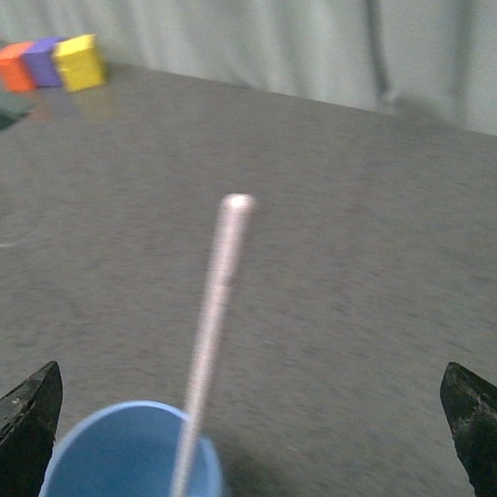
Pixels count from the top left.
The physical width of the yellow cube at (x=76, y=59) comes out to 0.07 meters.
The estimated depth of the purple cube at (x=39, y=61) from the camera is 0.76 meters.
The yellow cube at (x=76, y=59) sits 0.72 meters from the camera.
